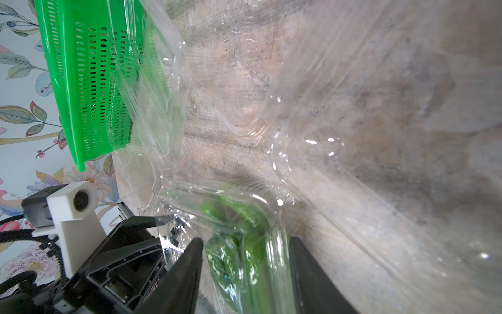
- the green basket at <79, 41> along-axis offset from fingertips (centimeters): 19
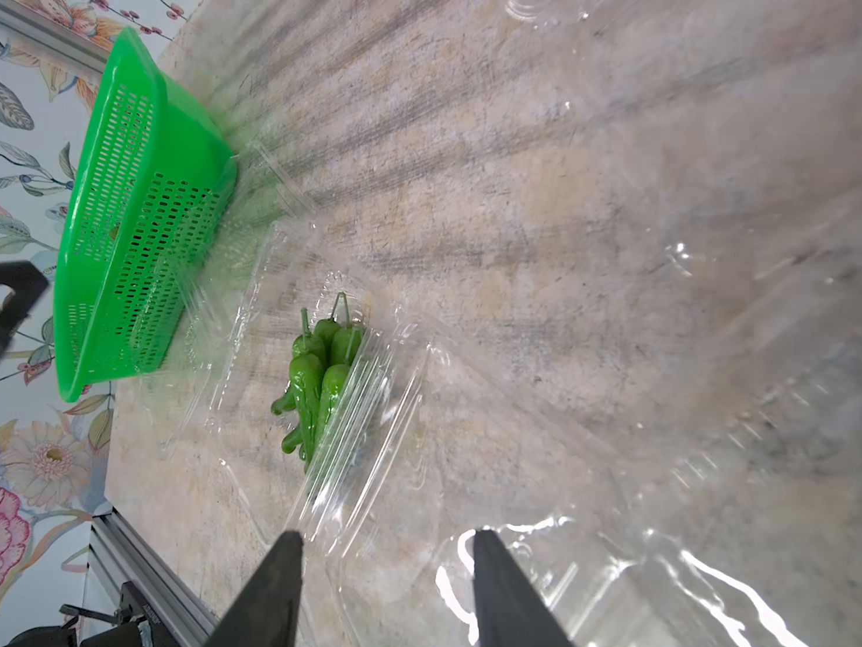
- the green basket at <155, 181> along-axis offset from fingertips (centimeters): 32
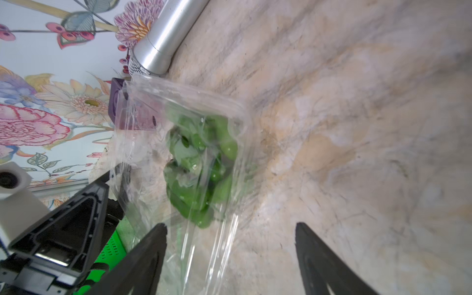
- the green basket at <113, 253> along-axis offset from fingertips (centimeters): 15
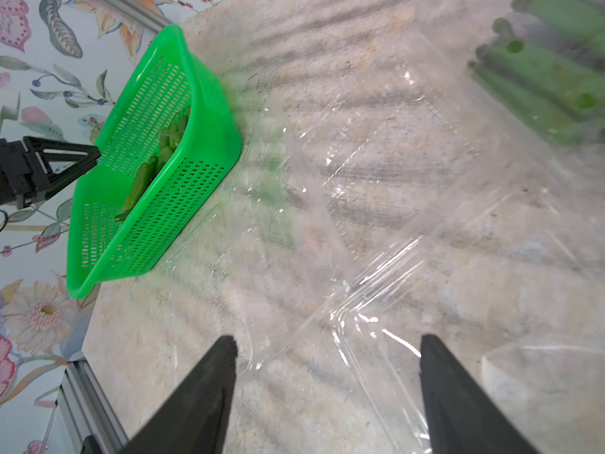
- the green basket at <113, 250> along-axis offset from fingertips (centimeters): 26
